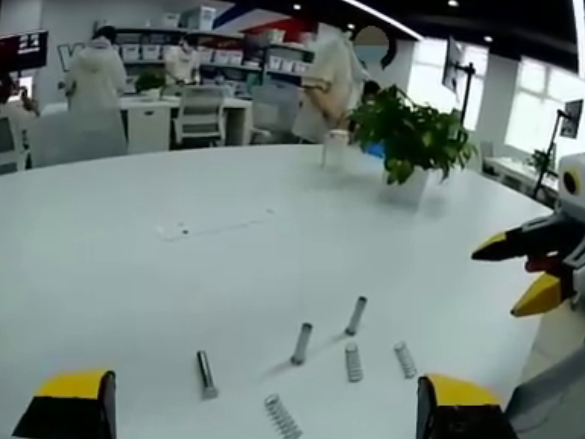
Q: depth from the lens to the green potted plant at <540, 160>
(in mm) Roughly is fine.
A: It's about 2896 mm away.
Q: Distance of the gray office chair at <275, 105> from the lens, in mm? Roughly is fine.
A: That's 2597 mm.
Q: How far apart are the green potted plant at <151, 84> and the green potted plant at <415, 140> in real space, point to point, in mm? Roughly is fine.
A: Just about 3257 mm.
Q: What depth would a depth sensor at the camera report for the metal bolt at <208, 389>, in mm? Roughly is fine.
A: I'd estimate 298 mm.
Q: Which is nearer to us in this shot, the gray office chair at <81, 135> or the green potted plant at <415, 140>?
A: The green potted plant, by the look of it.
